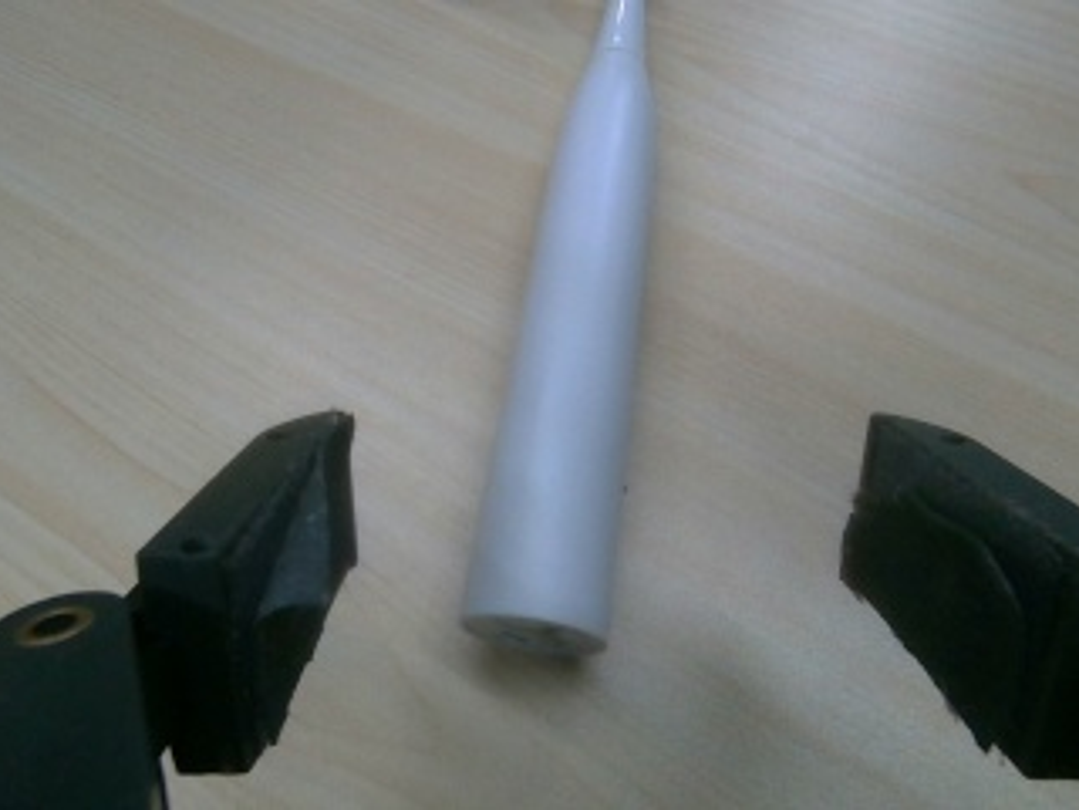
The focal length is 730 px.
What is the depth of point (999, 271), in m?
0.180
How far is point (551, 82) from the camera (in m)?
0.216
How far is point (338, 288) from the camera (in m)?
0.182
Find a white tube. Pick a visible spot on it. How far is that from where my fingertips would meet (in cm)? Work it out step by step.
Where the fingertips would meet: pixel (592, 461), depth ~ 11.2 cm
White tube: pixel (544, 558), depth ~ 12.8 cm
Ahead = object depth - fingertip depth = 12.8 - 11.2 = 1.6 cm
Right of the fingertips ~ -0.7 cm
Down from the fingertips ~ 1.8 cm
Distance = sqrt(ahead**2 + right**2 + down**2) = sqrt(1.6**2 + (-0.7)**2 + 1.8**2) = 2.5 cm
